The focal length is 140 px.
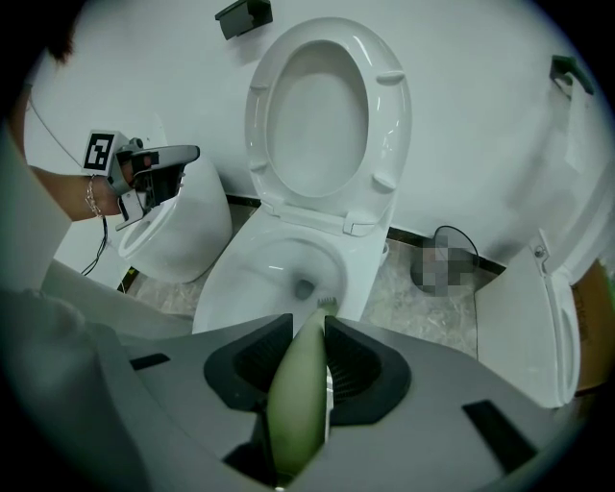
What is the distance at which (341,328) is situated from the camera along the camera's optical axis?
0.08 metres

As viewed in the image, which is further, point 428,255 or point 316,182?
point 428,255

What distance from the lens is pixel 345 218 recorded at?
1.079 feet

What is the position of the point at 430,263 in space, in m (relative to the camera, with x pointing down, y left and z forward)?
(0.085, -0.543, 0.539)

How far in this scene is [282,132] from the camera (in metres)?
0.28

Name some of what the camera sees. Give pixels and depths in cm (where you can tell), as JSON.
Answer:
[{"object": "bowl", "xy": [239, 278], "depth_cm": 35.4}, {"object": "handle", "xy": [299, 403]}, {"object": "white fixture", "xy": [544, 328]}]

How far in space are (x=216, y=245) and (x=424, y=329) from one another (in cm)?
115.5

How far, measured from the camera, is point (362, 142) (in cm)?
23.4

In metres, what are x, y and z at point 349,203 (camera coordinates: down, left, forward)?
(-0.090, -0.088, 0.302)

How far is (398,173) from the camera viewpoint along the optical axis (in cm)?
21.9

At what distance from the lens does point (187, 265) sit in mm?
622

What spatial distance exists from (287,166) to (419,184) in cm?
55.0

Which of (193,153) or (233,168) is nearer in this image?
(193,153)

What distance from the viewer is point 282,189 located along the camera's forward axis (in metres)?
0.35

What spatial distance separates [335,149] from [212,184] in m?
0.64

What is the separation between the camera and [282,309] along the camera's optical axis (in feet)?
1.60

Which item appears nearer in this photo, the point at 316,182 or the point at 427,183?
the point at 316,182

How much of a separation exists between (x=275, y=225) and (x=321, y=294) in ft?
0.87
